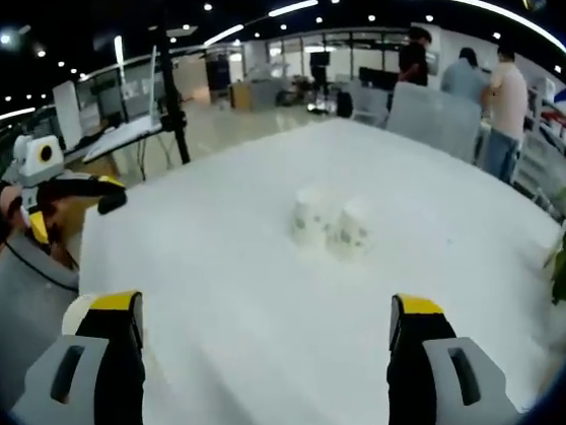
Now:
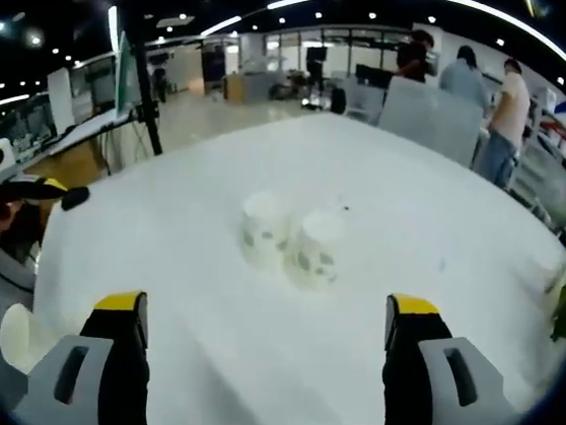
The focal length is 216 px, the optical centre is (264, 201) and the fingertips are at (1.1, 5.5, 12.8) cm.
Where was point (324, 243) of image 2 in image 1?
[362, 220]
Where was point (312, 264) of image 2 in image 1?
[352, 238]
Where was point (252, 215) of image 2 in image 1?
[304, 202]
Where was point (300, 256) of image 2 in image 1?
[342, 232]
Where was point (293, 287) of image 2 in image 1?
[334, 260]
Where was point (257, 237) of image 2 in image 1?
[308, 220]
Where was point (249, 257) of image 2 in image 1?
[297, 239]
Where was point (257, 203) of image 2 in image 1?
[307, 194]
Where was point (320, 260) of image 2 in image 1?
[358, 234]
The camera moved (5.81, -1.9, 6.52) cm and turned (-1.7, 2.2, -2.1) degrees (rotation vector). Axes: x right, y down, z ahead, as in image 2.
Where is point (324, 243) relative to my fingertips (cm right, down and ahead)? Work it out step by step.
Same point in image 1: (362, 220)
Lens distortion: too large to triangulate
Estimated depth ~ 20.3 cm
Right of the camera ~ 5.9 cm
Down from the camera ~ 4.0 cm
Offset = (right, down, depth) - fingertips = (5.9, 4.0, 20.3) - (1.1, 5.5, 12.8) = (4.8, -1.5, 7.5) cm
If I closed now, would that point be between the fingertips? no
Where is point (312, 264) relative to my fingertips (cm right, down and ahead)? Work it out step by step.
Same point in image 1: (352, 238)
Lens distortion: small
Without the rotation = (352, 238) rotated by (1.7, -2.2, 2.1) degrees = (341, 234)
Shift in y = 234 - 264 = -30 px
Pixels from centre = 234 - 201 = 33 px
Depth = (focal length * move down - pixels from centre * move ahead) / shift = (216 * (-1.9) - 33 * 6.52) / (-30) = (-410.4 - 215.16) / (-30) = -625.56 / (-30) = 20.9 cm
Right of the camera ~ 4.9 cm
Down from the camera ~ 6.3 cm
Offset = (right, down, depth) - fingertips = (4.9, 6.3, 20.9) - (1.1, 5.5, 12.8) = (3.8, 0.8, 8.1) cm
If I closed now, would that point be between the fingertips? no
